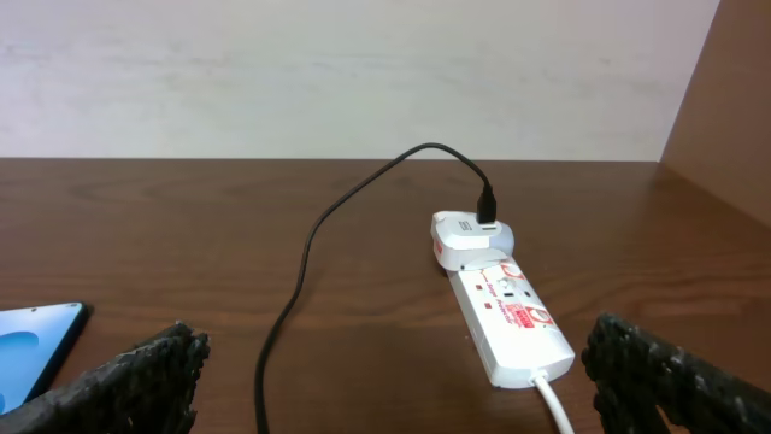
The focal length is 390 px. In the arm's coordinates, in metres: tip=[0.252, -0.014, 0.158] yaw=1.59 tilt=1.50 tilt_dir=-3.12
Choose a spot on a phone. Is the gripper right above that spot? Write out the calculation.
Phone: at (41, 329)
Spot straight below the gripper: below the picture
Offset right in the picture ≈ -0.256 m
Offset up in the picture ≈ 0.148 m
Picture right, in the arm's axes = (cos(yaw), sin(yaw)) = (cos(1.59), sin(1.59)) = (-0.019, 1.000)
Picture up, in the arm's axes = (-sin(yaw), cos(yaw)) = (-1.000, -0.019)
Move = offset right × picture right + offset up × picture up = -0.256 × (-0.019, 1.000) + 0.148 × (-1.000, -0.019) = (-0.143, -0.259) m
Goal = tip + move = (0.252, -0.014) + (-0.143, -0.259) = (0.109, -0.273) m
Length of the move = √((-0.143)² + (-0.259)²) = 0.296 m
Lined up (within 0.02 m)? 0.296 ≥ 0.02, so no
